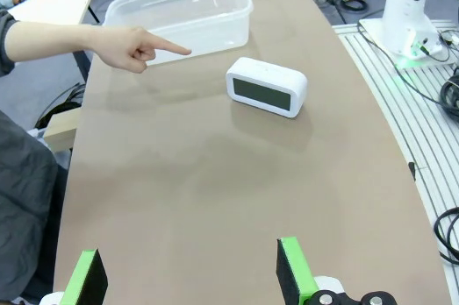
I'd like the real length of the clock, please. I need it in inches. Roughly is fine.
It's about 6 in long.
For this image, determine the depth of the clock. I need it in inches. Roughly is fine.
It's 20 in away.
